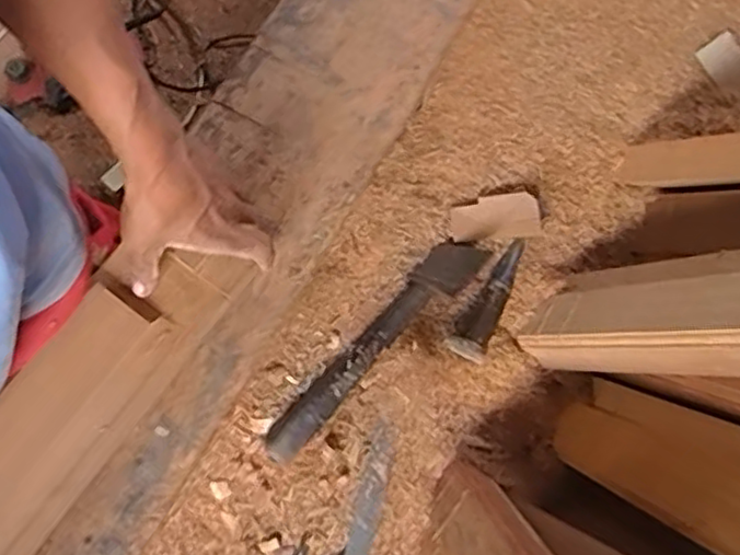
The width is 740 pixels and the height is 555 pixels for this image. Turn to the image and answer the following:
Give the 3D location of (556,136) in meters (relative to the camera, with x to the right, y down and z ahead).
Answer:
(0.225, -0.171, 0.871)

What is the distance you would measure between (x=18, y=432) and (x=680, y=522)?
0.553 m

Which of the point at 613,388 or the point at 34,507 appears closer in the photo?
the point at 34,507

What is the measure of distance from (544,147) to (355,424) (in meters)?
0.402

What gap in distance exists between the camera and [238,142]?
678 millimetres

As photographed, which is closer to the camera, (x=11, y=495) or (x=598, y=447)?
(x=11, y=495)

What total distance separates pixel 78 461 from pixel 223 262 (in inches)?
7.68

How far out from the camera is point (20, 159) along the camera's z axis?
48.5cm

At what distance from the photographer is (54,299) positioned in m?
0.529

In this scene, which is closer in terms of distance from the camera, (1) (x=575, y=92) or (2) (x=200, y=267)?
(2) (x=200, y=267)

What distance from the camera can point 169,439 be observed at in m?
0.613

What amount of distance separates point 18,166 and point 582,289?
23.06 inches

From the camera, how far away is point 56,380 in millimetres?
571

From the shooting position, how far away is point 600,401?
82.6cm

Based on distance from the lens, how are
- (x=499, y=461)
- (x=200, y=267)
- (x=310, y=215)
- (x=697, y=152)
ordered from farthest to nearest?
(x=499, y=461)
(x=697, y=152)
(x=310, y=215)
(x=200, y=267)

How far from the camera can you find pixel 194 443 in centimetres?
61.7

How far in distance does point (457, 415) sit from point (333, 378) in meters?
0.166

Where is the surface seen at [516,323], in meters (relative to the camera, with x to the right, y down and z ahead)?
(0.173, 0.054, 0.874)

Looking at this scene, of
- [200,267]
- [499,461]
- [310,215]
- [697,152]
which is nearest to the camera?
[200,267]

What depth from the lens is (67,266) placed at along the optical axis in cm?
53.0

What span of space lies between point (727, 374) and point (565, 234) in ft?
0.962

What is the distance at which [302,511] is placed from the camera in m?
0.849

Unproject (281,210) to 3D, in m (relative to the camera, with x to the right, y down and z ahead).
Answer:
(-0.083, -0.063, 0.667)
